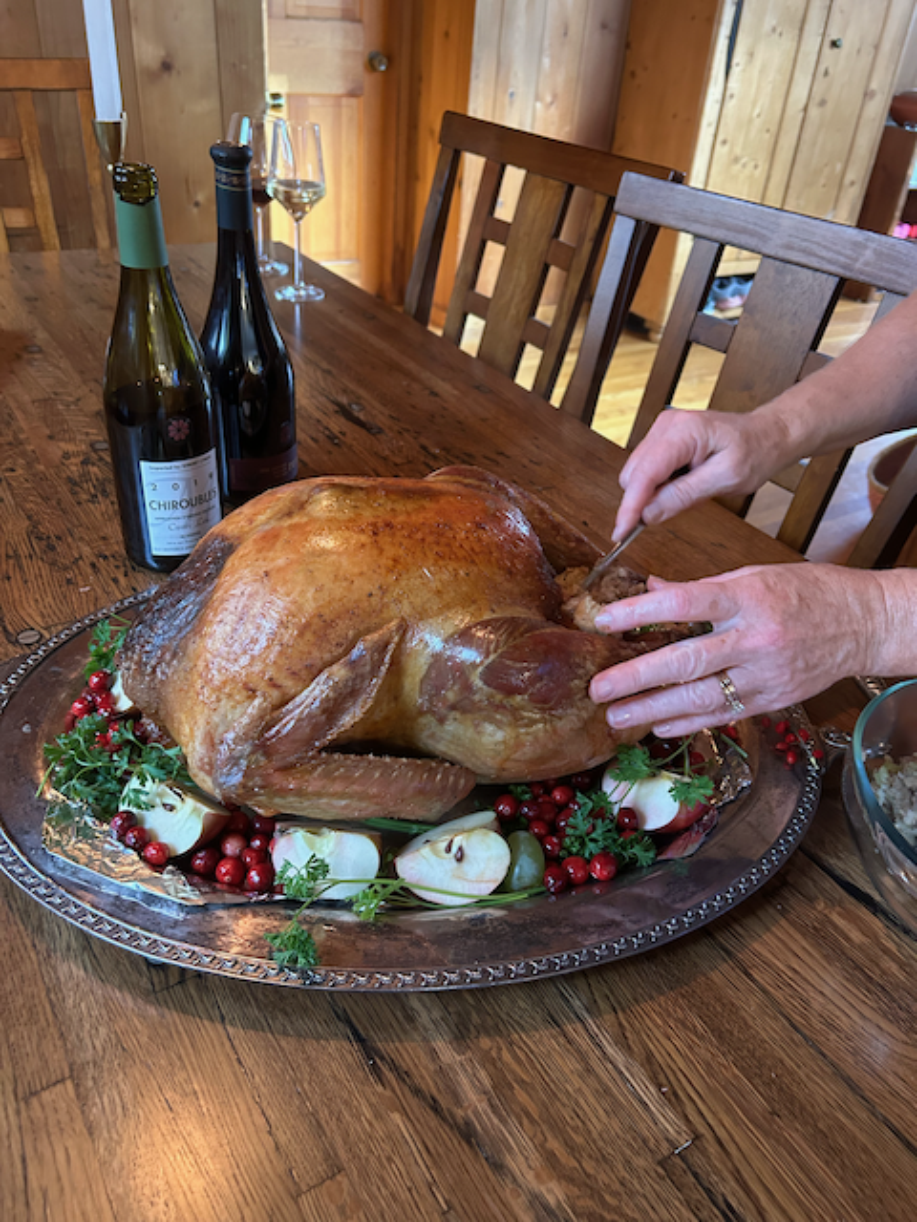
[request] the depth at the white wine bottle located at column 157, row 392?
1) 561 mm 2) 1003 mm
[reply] 2) 1003 mm
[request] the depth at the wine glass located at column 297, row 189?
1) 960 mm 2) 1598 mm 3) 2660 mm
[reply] 2) 1598 mm
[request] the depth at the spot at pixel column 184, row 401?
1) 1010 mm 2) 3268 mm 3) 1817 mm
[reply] 1) 1010 mm
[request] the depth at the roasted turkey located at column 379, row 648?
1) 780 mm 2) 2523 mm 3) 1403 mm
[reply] 1) 780 mm
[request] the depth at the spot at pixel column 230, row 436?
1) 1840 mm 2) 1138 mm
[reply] 2) 1138 mm
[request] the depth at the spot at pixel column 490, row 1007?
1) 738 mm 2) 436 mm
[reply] 1) 738 mm
